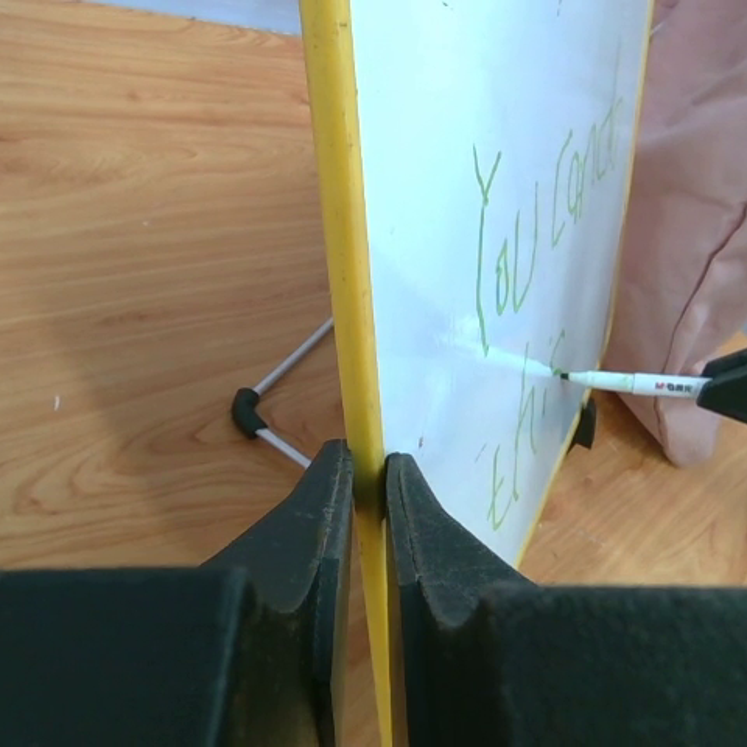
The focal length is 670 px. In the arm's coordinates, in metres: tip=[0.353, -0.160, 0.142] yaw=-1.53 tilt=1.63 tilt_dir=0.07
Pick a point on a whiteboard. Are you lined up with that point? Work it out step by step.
Whiteboard: pixel (495, 81)
Where the gripper would land if lowered vertically: (369, 463)
Gap right in the picture ≈ 0.000 m
Gap up in the picture ≈ 0.071 m
Picture right, in the arm's axes = (cos(yaw), sin(yaw)) = (cos(-1.53), sin(-1.53)) = (0.041, -0.999)
Picture up, in the arm's axes = (-sin(yaw), cos(yaw)) = (0.999, 0.041)
Move = gap right × picture right + gap up × picture up = 0.000 × (0.041, -0.999) + 0.071 × (0.999, 0.041) = (0.071, 0.003) m
New position = tip + move = (0.353, -0.160) + (0.071, 0.003) = (0.424, -0.157) m
Length of the move = √(0.071² + 0.003²) = 0.071 m
Lined up (within 0.02 m)? 0.071 ≥ 0.02, so no
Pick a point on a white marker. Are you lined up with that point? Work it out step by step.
White marker: pixel (651, 385)
Where the gripper would land if lowered vertically: (369, 463)
Gap right in the picture ≈ 0.157 m
Gap up in the picture ≈ 0.122 m
Picture right, in the arm's axes = (cos(yaw), sin(yaw)) = (cos(-1.53), sin(-1.53)) = (0.041, -0.999)
Picture up, in the arm's axes = (-sin(yaw), cos(yaw)) = (0.999, 0.041)
Move = gap right × picture right + gap up × picture up = 0.157 × (0.041, -0.999) + 0.122 × (0.999, 0.041) = (0.128, -0.152) m
New position = tip + move = (0.353, -0.160) + (0.128, -0.152) = (0.481, -0.312) m
Length of the move = √(0.128² + (-0.152)²) = 0.199 m
Lined up (within 0.02 m)? 0.199 ≥ 0.02, so no
